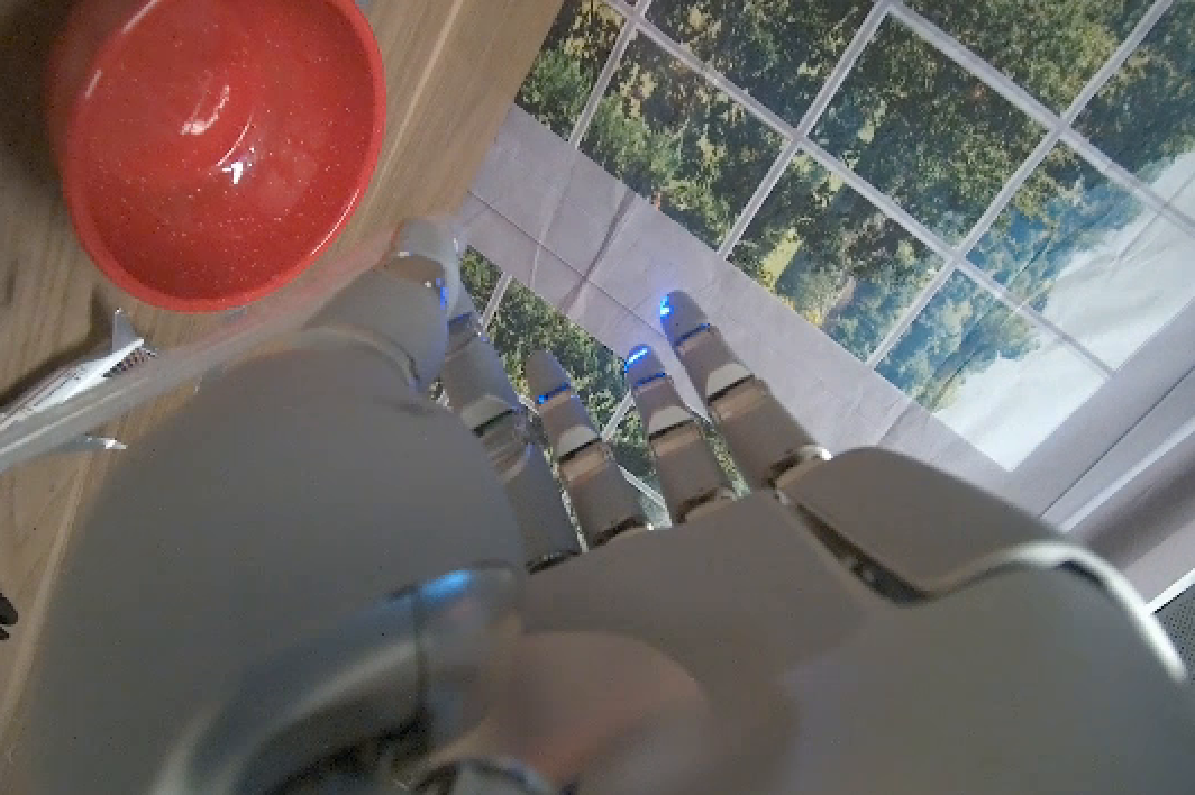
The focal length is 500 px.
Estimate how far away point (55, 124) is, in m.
0.177
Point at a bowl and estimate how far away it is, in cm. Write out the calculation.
Position in the image: (210, 135)
Opposite edges: (55, 157), (376, 157)
Span in the image = 376 - 55 = 321 px
Physical span ≈ 15.4 cm
Depth = focal length × physical span / span in the image = 500 × 15.4 / 321 = 24.0 cm
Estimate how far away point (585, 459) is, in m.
0.138
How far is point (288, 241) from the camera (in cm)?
30.3
